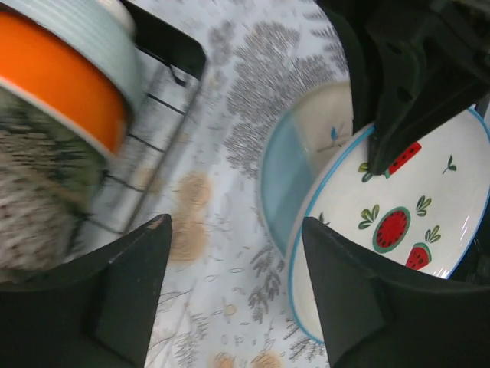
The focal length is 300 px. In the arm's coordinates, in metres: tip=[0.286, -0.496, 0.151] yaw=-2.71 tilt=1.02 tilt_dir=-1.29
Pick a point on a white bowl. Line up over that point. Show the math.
White bowl: pixel (315, 126)
Where the gripper would land: (207, 224)
Error right in the image ~ 0.100 m
Error up in the image ~ 0.092 m
Image right, in the arm's axes = (cos(yaw), sin(yaw)) = (cos(-2.71), sin(-2.71)) = (-0.908, -0.418)
Image up, in the arm's axes = (-sin(yaw), cos(yaw)) = (0.418, -0.908)
Move = error right * image right + error up * image up = 0.100 * (-0.908, -0.418) + 0.092 * (0.418, -0.908) = (-0.052, -0.125) m
Target = tip + move = (0.286, -0.496) + (-0.052, -0.125) = (0.234, -0.621) m
Distance to move = sqrt((-0.052)**2 + (-0.125)**2) = 0.135 m
Already lined up (within 0.02 m)? 0.135 >= 0.02, so no
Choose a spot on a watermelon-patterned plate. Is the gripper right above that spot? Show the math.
Watermelon-patterned plate: pixel (416, 214)
Where the gripper would land: (207, 224)
Error right in the image ~ 0.173 m
Error up in the image ~ 0.008 m
Image right, in the arm's axes = (cos(yaw), sin(yaw)) = (cos(-2.71), sin(-2.71)) = (-0.908, -0.418)
Image up, in the arm's axes = (-sin(yaw), cos(yaw)) = (0.418, -0.908)
Move = error right * image right + error up * image up = 0.173 * (-0.908, -0.418) + 0.008 * (0.418, -0.908) = (-0.154, -0.080) m
Target = tip + move = (0.286, -0.496) + (-0.154, -0.080) = (0.132, -0.576) m
Distance to move = sqrt((-0.154)**2 + (-0.080)**2) = 0.174 m
Lined up (within 0.02 m)? 0.174 >= 0.02, so no
